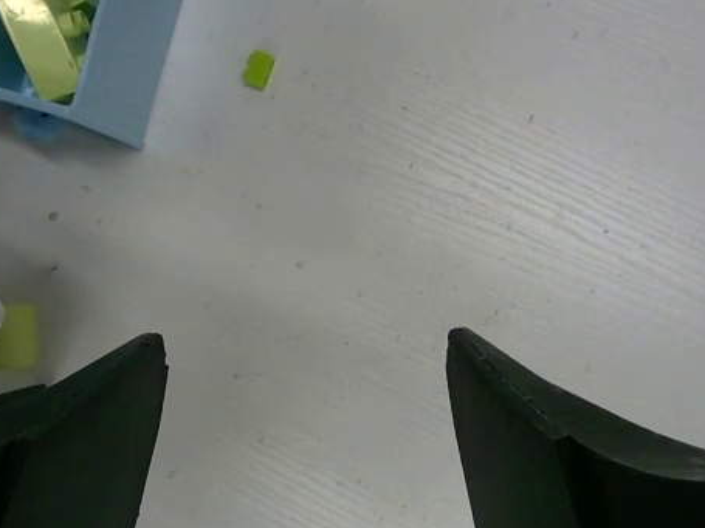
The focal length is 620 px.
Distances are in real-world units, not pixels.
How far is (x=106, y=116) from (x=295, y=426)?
0.167 m

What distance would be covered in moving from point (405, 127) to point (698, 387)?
0.601 ft

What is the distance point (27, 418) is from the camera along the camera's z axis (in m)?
0.090

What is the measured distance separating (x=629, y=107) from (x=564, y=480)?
257 millimetres

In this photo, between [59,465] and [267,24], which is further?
[267,24]

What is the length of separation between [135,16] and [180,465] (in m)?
0.212

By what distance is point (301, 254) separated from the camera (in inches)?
11.75

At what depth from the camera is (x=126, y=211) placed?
0.303 meters

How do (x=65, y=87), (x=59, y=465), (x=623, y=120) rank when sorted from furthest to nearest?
(x=623, y=120) > (x=65, y=87) > (x=59, y=465)

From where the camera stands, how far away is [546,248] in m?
0.293

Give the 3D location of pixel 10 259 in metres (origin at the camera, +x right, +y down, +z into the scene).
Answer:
(-0.176, -0.002, 0.306)

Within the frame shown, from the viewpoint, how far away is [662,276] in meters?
0.290

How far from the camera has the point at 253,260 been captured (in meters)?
0.300

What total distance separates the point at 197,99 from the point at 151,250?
0.078 m

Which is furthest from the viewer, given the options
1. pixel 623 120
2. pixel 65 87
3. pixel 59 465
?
pixel 623 120

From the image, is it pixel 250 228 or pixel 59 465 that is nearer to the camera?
pixel 59 465

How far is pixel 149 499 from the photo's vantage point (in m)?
0.303

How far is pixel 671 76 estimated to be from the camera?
289 mm

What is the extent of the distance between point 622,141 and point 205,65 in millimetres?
203

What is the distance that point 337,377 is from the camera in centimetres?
29.8

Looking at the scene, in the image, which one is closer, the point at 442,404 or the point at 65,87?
the point at 65,87

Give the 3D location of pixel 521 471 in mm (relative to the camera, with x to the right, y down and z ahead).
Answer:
(26, 32, 94)

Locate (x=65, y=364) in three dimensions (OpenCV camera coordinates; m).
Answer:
(-0.146, 0.051, 0.305)
